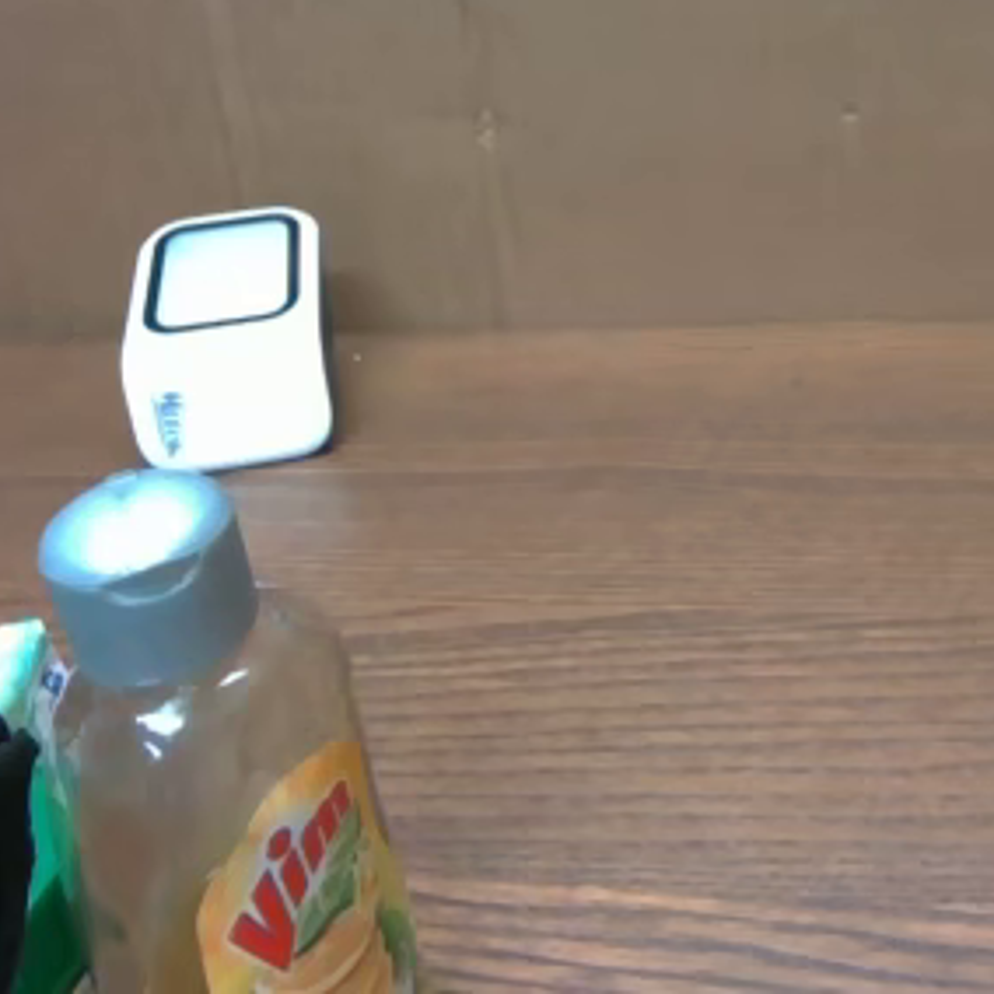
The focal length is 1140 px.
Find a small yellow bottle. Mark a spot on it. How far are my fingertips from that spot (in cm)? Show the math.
Where the fingertips would meet: pixel (628, 774), depth ≈ 9.5 cm
Small yellow bottle: pixel (239, 869), depth ≈ 19.6 cm
Ahead = object depth - fingertip depth = 19.6 - 9.5 = 10.1 cm
Right of the fingertips ≈ -6.8 cm
Down from the fingertips ≈ 5.4 cm
Total distance = sqrt(ahead^2 + right^2 + down^2) = sqrt(10.1^2 + (-6.8)^2 + 5.4^2) = 13.3 cm
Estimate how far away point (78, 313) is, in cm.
70.8
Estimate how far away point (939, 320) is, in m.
0.620
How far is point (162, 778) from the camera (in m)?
0.186
